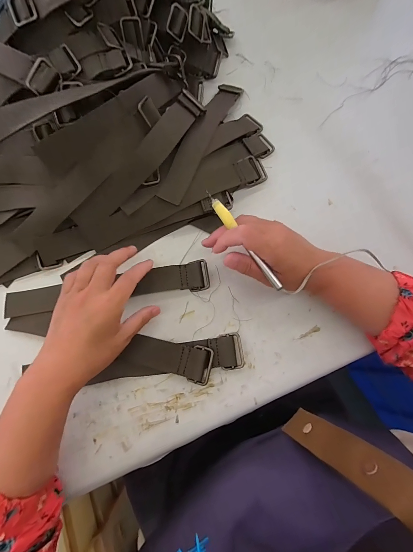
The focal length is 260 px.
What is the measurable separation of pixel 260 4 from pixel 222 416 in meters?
0.709

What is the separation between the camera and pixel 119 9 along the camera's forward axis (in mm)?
342

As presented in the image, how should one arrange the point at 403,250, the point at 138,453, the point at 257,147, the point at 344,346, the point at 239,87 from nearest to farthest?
1. the point at 138,453
2. the point at 344,346
3. the point at 403,250
4. the point at 257,147
5. the point at 239,87

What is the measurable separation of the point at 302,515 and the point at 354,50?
670mm

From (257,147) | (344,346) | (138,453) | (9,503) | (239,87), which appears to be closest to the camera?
(9,503)

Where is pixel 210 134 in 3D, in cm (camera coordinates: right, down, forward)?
(0.6, -21.1, 38.2)

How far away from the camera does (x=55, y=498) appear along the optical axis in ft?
0.829

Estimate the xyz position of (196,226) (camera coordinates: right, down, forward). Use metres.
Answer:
(-0.014, -0.072, 0.373)

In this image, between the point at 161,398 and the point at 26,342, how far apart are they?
195 mm

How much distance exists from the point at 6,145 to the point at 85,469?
1.319ft

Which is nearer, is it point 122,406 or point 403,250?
point 122,406

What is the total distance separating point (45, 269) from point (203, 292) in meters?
0.224

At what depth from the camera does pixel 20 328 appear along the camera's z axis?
341 mm

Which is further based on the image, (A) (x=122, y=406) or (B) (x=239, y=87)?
(B) (x=239, y=87)

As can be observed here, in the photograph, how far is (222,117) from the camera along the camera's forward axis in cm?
40.6

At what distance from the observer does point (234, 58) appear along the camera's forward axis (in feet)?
1.522

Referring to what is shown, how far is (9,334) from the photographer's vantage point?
336 mm

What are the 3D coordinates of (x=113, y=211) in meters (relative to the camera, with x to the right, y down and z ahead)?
(-0.128, -0.089, 0.351)

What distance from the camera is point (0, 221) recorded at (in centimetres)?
35.5

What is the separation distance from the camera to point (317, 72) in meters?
0.443

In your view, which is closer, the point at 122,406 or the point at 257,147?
the point at 122,406

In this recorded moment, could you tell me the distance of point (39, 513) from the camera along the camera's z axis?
0.232m

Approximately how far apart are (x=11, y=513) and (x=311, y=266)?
1.160 ft
